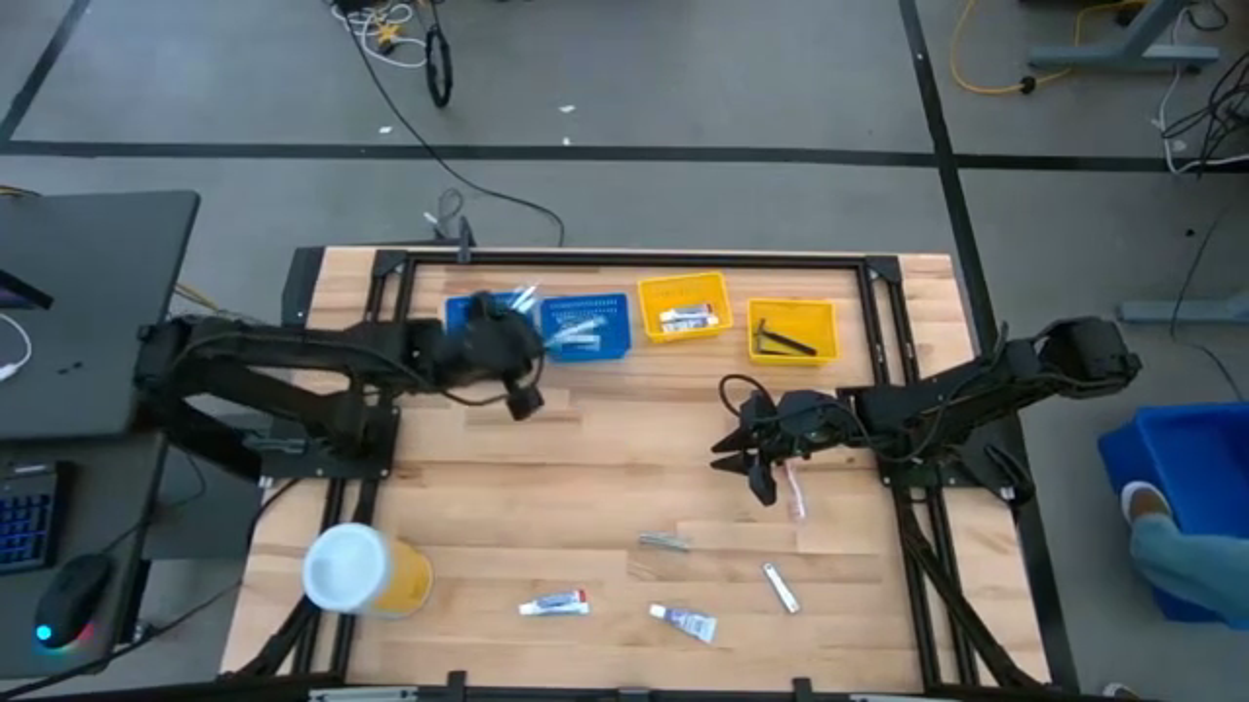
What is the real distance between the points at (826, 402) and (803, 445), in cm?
10.7
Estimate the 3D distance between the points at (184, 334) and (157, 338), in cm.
2.6
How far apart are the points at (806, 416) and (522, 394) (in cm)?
36.9
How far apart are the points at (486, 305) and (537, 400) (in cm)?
14.7
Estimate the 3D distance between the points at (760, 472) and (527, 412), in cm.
32.7
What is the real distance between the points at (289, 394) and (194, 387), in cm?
14.7
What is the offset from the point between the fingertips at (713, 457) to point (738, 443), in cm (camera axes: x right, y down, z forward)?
3.9, -2.2, -0.3
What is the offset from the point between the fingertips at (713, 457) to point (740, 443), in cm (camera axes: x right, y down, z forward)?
4.2, -2.2, -0.4
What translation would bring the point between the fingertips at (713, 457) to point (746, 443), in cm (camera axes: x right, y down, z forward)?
5.1, -2.2, -0.4
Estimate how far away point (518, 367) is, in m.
0.831
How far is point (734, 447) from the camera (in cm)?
96.8
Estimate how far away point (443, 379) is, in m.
0.745
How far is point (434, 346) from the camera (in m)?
0.723
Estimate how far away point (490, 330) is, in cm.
71.8
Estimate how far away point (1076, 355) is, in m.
0.705
